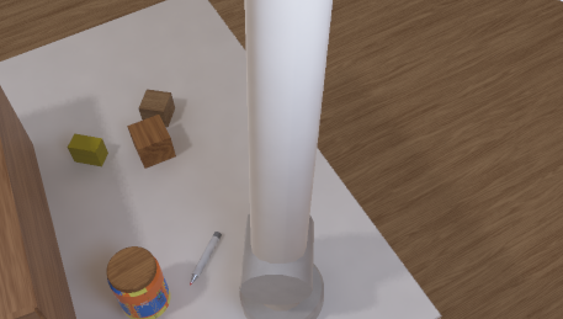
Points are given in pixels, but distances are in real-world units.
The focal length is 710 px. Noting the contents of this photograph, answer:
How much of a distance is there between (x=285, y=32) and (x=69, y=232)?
29.19 inches

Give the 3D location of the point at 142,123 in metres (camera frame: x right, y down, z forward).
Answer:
(-0.239, -0.062, 1.267)

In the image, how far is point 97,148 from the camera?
4.133 ft

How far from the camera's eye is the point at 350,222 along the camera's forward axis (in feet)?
3.932

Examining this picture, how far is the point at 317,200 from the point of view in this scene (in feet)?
4.026

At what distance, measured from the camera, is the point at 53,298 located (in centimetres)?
100.2

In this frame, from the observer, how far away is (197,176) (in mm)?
1267

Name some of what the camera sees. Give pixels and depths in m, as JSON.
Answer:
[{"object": "jar", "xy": [138, 283], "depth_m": 1.026}, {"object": "cube", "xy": [157, 105], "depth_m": 1.305}, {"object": "block", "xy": [88, 149], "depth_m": 1.257}]

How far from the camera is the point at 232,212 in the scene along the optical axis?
1.222m

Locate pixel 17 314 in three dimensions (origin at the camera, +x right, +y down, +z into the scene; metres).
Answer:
(-0.307, 0.182, 0.879)

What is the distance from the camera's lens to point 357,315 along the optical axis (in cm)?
110.2

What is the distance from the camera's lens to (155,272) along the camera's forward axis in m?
1.047
